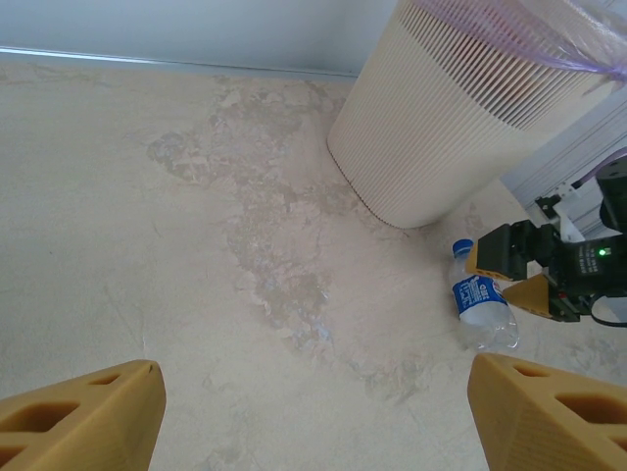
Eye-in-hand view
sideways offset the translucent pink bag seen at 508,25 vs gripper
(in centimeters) Right: 17.0 cm
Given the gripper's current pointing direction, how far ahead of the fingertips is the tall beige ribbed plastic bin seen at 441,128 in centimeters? ~34.8 cm
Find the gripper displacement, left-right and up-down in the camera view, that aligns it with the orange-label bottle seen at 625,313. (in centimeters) I'd need a view that shows the orange-label bottle, and this one doesn't.
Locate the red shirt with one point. This photo doesn't show any red shirt.
